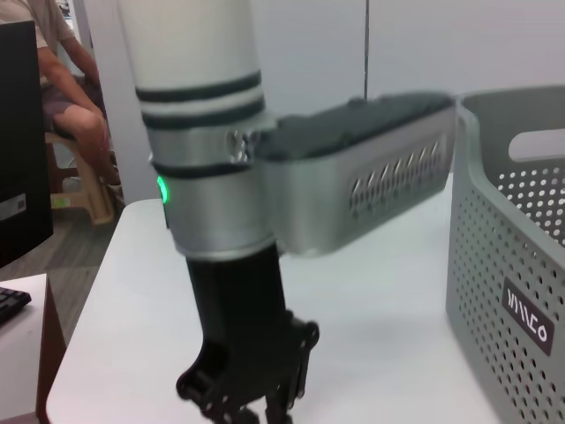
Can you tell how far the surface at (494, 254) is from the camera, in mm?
about 355 millimeters
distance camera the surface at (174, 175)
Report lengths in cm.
about 24.5 centimeters
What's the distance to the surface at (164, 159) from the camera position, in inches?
about 9.6 inches
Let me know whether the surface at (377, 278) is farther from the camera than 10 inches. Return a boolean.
true
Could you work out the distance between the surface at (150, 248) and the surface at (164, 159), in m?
about 0.408 meters
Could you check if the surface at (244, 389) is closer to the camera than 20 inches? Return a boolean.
true
